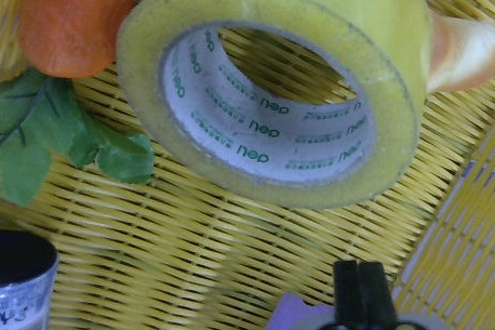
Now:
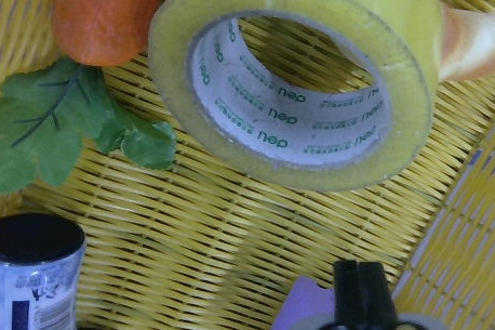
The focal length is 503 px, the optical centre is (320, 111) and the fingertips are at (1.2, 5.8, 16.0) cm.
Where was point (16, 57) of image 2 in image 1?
out of view
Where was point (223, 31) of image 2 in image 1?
[198, 41]
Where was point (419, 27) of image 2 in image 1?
[404, 39]
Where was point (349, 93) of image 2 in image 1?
[335, 104]
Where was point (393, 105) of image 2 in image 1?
[376, 121]
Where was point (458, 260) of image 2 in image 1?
[450, 276]
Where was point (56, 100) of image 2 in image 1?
[23, 113]
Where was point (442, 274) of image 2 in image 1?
[433, 290]
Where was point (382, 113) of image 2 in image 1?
[366, 128]
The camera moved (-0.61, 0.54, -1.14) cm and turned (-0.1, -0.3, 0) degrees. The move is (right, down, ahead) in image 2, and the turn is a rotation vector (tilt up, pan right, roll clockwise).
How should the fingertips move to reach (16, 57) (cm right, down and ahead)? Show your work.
Same point in image 1: out of view, so can't triangulate
Depth ≈ 21.4 cm
Right of the camera = (x − centre x) × depth / focal length = (16 − 320) × 21.4 / 503 = -12.9 cm
Down from the camera = (y − centre y) × depth / focal length = (57 − 111) × 21.4 / 503 = -2.3 cm
Offset = (right, down, depth) − fingertips = (-12.9, -2.3, 21.4) − (1.2, 5.8, 16.0) = (-14.1, -8.1, 5.4) cm
Would closing now pinch that exact spot? no
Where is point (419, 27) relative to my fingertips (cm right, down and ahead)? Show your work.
Same point in image 1: (404, 39)
Lens distortion: small
With the camera's turn undone = (404, 39) rotated by (0.1, 0.3, 0) degrees = (407, 38)
Shift in x = 407 − 419 = -12 px
Pixels from centre = 407 − 320 = 87 px
Depth = (focal length × move right − pixels from centre × move ahead) / shift = (503 × (-0.61) − 87 × (-1.14)) / (-12) = (-306.83 − (-99.18)) / (-12) = -207.65 / (-12) = 17.3 cm
Right of the camera = (x − centre x) × depth / focal length = (419 − 320) × 17.3 / 503 = 3.4 cm
Down from the camera = (y − centre y) × depth / focal length = (27 − 111) × 17.3 / 503 = -2.9 cm
Offset = (right, down, depth) − fingertips = (3.4, -2.9, 17.3) − (1.2, 5.8, 16.0) = (2.2, -8.7, 1.3) cm
Would closing now pinch that exact spot? no
